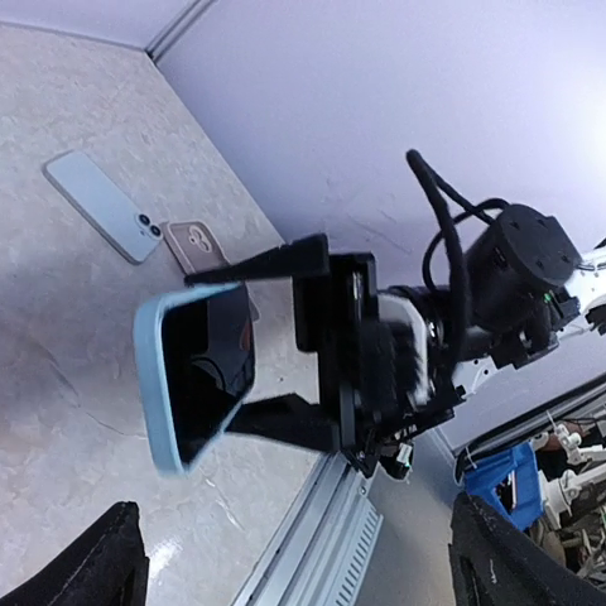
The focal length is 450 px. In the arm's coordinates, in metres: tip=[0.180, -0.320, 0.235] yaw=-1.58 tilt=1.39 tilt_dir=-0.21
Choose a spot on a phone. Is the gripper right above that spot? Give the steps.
Phone: pixel (111, 213)
Where the gripper would land: (20, 585)
Error right in the picture: about -0.043 m, after correcting for the viewing angle (in raw pixels, the point is right of the landing spot)
Error up in the picture: about 0.354 m
Picture right, in the arm's axes = (cos(yaw), sin(yaw)) = (cos(-1.58), sin(-1.58)) = (-0.009, -1.000)
Picture up, in the arm's axes = (-sin(yaw), cos(yaw)) = (1.000, -0.009)
Move = error right * picture right + error up * picture up = -0.043 * (-0.009, -1.000) + 0.354 * (1.000, -0.009) = (0.354, 0.040) m
New position = tip + move = (0.180, -0.320) + (0.354, 0.040) = (0.534, -0.280) m
Length of the move = sqrt(0.354^2 + 0.040^2) = 0.356 m
Lined up (within 0.02 m)? 0.356 >= 0.02, so no
